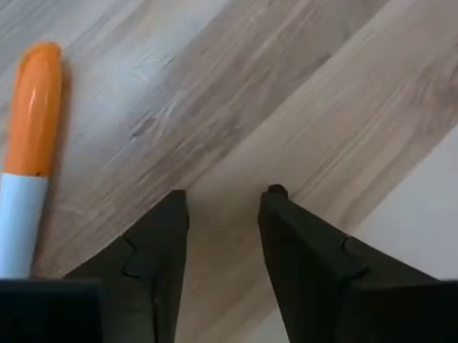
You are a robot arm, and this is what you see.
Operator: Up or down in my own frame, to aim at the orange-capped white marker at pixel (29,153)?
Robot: Going by the hand-eye camera, the hand must shift toward the orange-capped white marker at pixel (29,153) up.
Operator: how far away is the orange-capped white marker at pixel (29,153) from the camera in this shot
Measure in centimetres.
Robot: The distance between the lens and the orange-capped white marker at pixel (29,153) is 10.2 centimetres.
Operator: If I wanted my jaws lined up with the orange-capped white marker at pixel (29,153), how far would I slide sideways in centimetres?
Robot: The left-right offset of the orange-capped white marker at pixel (29,153) with respect to the end effector is 5.6 centimetres left.
